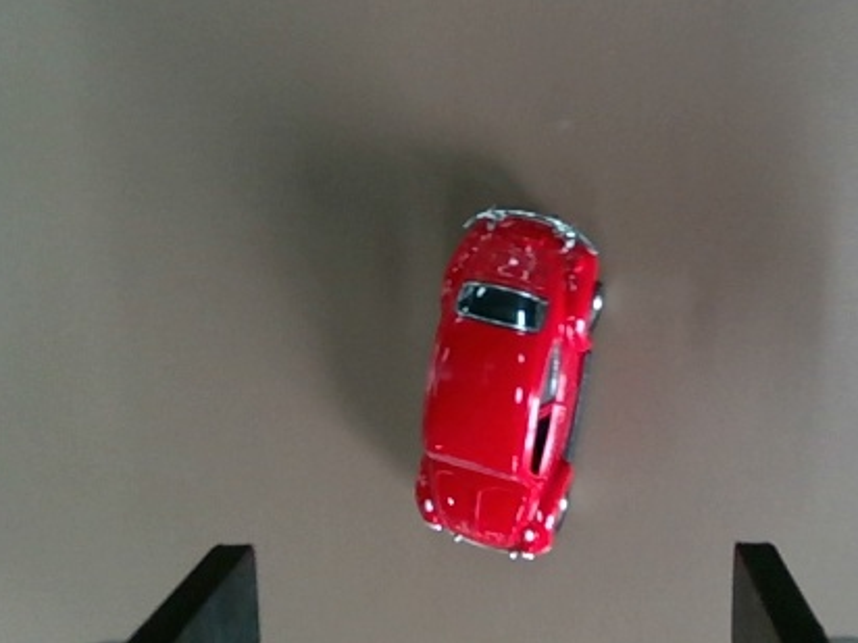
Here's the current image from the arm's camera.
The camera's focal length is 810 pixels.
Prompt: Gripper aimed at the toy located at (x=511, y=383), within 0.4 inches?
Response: nope

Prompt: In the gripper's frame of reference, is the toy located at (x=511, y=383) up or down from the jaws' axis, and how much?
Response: 0.9 inches up

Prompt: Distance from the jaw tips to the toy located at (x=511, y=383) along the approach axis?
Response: around 2.0 inches

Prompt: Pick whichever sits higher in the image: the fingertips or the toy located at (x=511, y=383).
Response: the toy located at (x=511, y=383)

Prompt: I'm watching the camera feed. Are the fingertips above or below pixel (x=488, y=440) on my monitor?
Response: below

